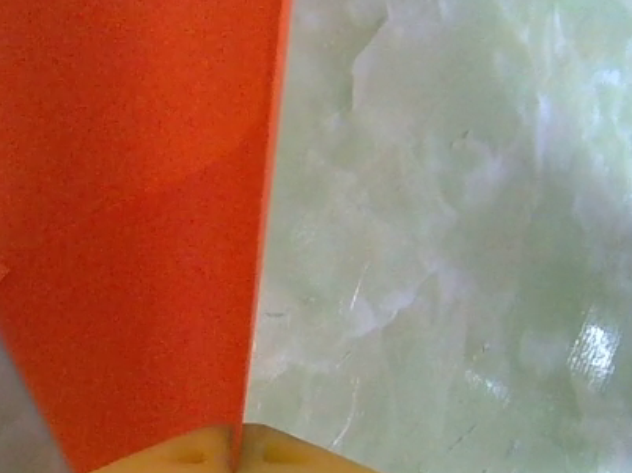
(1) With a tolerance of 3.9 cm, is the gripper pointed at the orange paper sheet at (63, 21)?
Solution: No
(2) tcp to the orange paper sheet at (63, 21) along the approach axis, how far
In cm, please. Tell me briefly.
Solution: Roughly 3.4 cm.
